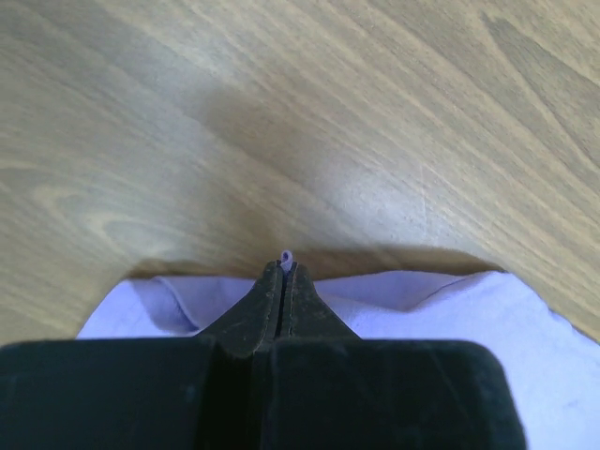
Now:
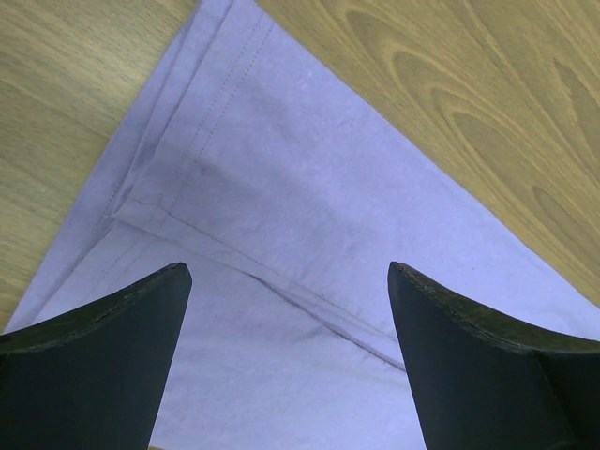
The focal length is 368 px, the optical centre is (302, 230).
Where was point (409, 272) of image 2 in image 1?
on the gripper
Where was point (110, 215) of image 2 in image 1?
out of view
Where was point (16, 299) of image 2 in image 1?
out of view
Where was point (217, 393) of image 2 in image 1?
out of view
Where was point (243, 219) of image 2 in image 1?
out of view
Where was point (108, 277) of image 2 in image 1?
out of view
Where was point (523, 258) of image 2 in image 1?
out of view
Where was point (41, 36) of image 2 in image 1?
out of view
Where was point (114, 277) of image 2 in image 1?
out of view
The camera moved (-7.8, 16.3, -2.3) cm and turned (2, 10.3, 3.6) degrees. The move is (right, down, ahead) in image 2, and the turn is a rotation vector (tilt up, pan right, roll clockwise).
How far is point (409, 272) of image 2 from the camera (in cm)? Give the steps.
Same point in image 1: it moves with the camera, so can't triangulate
Estimated depth ≈ 12.9 cm
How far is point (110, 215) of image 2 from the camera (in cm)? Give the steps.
Same point in image 1: out of view, so can't triangulate
Estimated depth ≈ 18.2 cm
